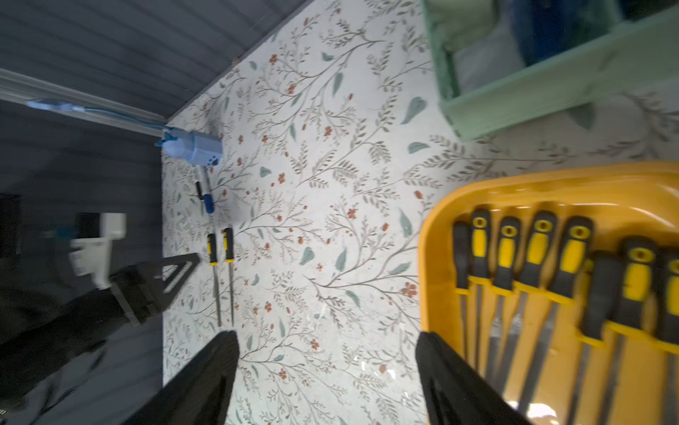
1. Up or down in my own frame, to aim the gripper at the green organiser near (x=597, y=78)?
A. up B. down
A.
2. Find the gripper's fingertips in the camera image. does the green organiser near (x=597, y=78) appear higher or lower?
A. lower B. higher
B.
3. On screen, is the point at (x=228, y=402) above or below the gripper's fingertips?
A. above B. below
B.
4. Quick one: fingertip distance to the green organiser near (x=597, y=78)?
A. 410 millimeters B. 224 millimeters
B.
